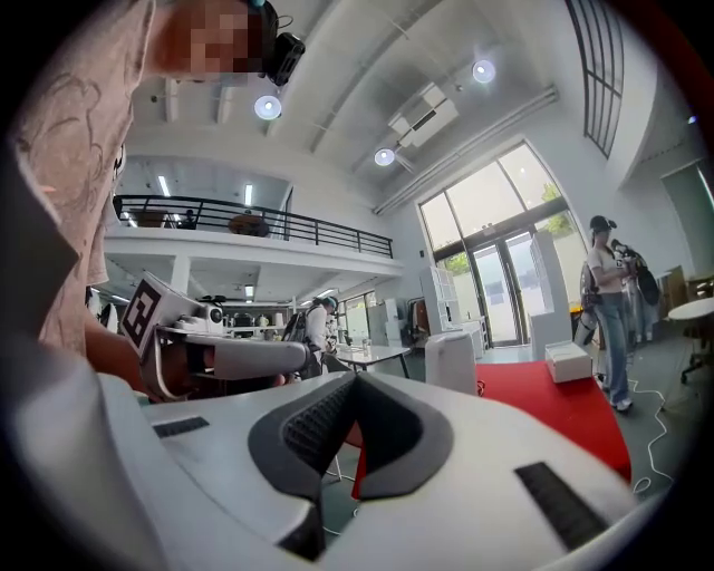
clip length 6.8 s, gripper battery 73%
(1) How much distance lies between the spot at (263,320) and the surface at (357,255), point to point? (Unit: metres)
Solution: 2.27 m.
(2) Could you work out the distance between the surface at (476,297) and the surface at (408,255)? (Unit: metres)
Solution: 1.91 m.
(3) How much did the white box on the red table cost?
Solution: I can't tell the white box's cost from the photo.
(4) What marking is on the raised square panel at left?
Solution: It has a black-and-white blocky square marker on it.
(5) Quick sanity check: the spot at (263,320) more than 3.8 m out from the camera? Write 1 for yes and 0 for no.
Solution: 0
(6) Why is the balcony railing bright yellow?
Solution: The balcony railing isn't yellow; it's black.
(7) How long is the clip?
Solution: The clip is 6.8 s long.
